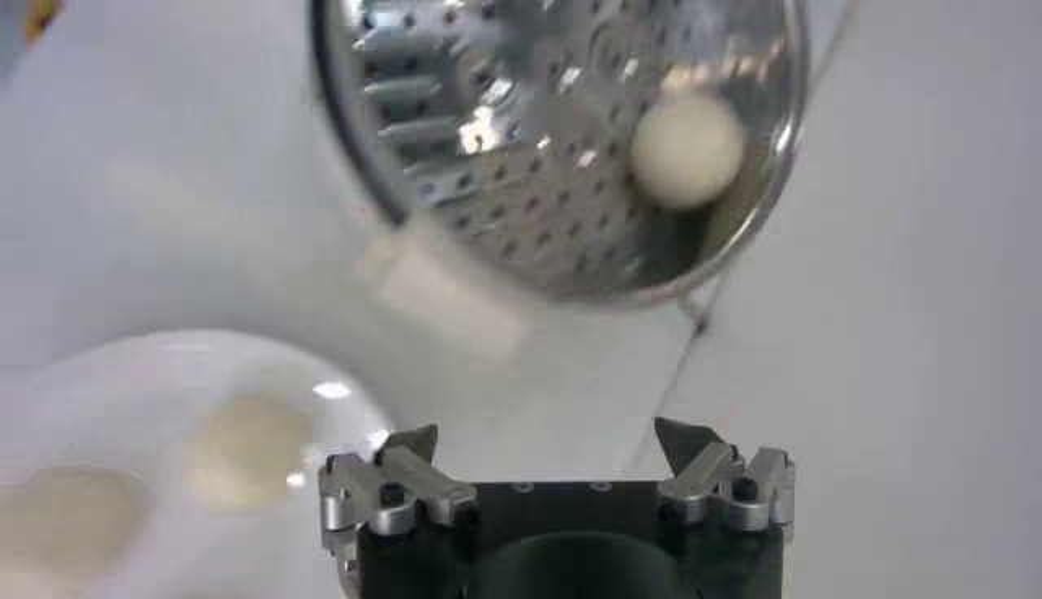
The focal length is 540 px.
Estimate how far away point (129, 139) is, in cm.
36.6
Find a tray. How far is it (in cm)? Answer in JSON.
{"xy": [538, 148], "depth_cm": 33.8}
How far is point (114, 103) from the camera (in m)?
0.361
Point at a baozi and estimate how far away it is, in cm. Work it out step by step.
Pixel: (687, 150)
Opposite edges: (644, 191), (729, 106)
Apparent span = sqrt((729 - 644)**2 + (191 - 106)**2) = 120 px
True span ~ 8.1 cm
Distance = focal length * true span / apparent span = 540 * 8.1 / 120 = 36.5 cm
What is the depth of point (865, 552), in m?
0.378
